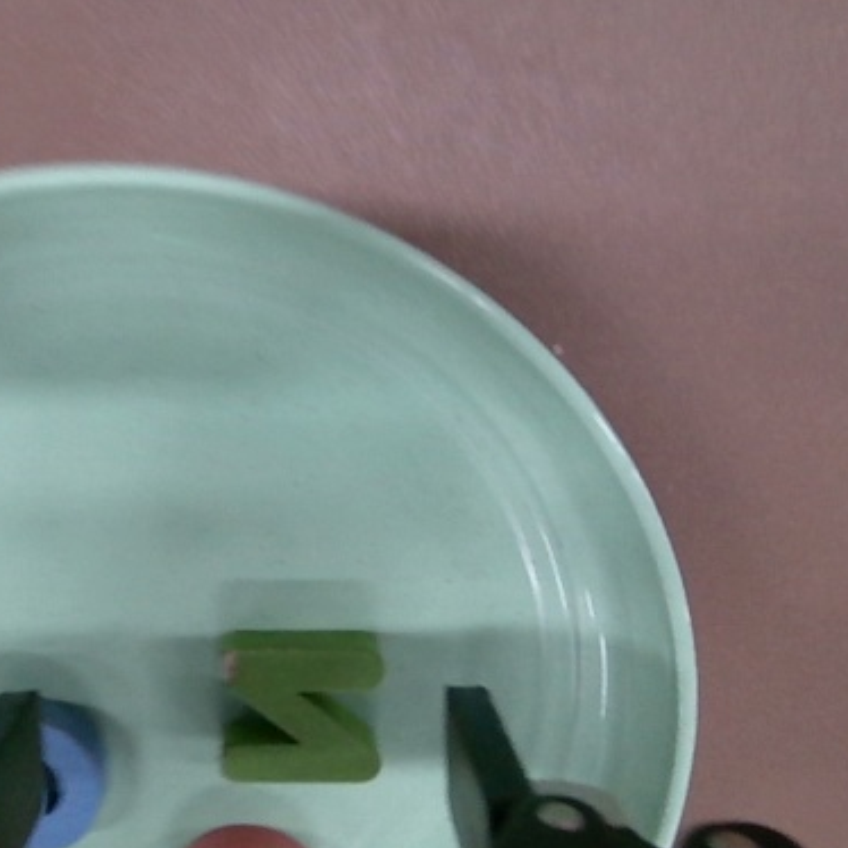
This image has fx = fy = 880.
Question: Tell the distance of the fingers tips to the green zigzag-shaped foam letter.
Answer: 1.2 cm

